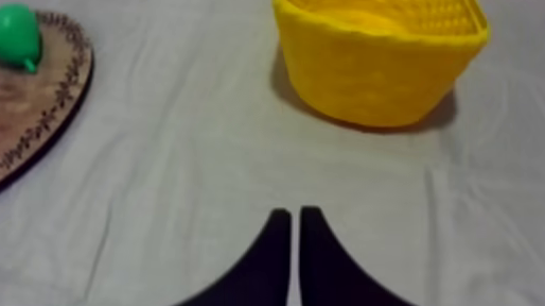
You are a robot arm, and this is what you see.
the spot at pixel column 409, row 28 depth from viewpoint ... 45.2 cm
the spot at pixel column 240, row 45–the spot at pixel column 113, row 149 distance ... 17.6 cm
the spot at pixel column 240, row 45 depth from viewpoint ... 42.3 cm
